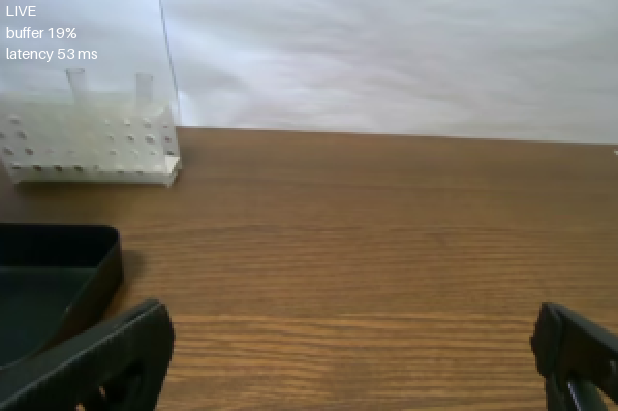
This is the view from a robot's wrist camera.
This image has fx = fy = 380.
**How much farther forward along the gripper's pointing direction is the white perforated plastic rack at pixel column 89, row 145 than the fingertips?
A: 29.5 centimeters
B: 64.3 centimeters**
A

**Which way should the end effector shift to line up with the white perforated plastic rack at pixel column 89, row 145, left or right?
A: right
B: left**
B

